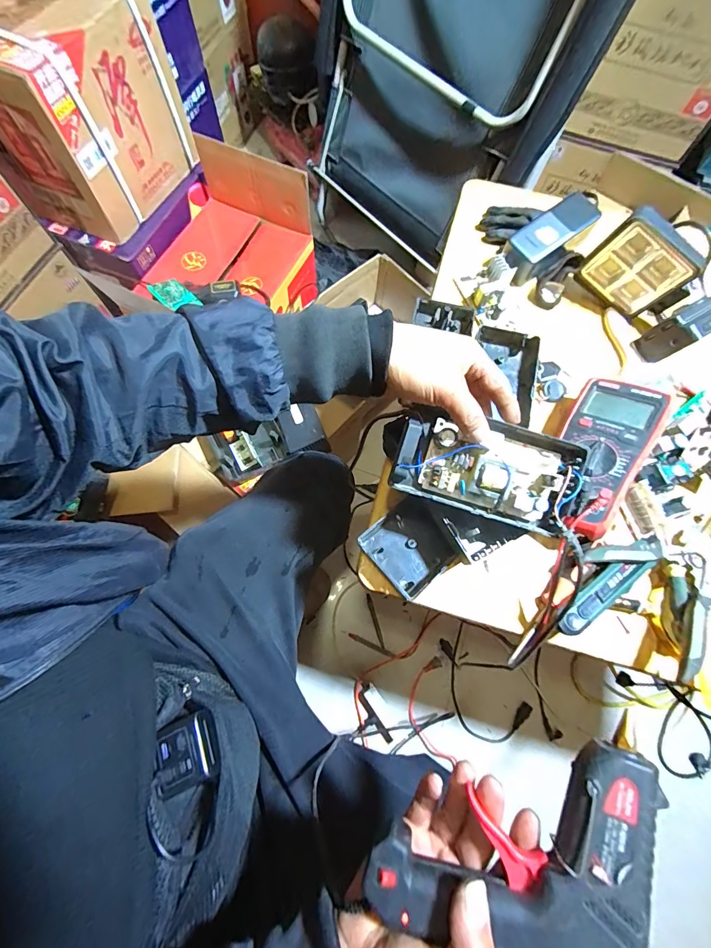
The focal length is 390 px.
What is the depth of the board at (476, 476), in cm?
36.9
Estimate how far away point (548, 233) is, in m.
0.519
